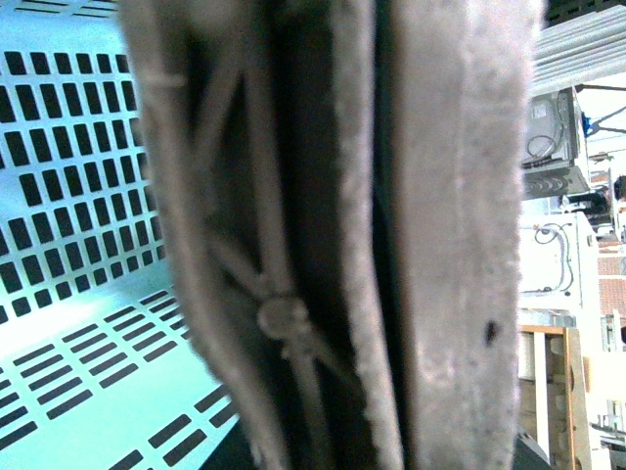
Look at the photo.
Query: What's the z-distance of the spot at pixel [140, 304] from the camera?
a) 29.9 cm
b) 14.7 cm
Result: a
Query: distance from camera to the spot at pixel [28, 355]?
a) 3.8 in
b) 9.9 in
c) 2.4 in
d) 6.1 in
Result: b
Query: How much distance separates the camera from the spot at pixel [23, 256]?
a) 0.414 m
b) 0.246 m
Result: b
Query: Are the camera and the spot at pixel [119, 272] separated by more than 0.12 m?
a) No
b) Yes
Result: b
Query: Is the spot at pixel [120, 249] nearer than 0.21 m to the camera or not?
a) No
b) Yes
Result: a
